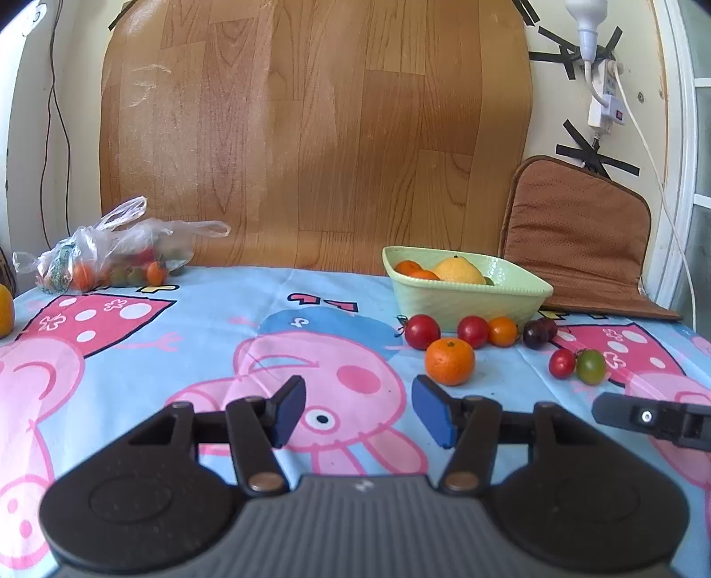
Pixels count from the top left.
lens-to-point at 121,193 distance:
46 centimetres.
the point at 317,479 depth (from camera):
6 centimetres.
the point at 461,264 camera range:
32 centimetres.
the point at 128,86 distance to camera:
37 centimetres.
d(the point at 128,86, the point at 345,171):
44 centimetres.
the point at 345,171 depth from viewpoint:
46 centimetres.
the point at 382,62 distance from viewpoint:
39 centimetres.
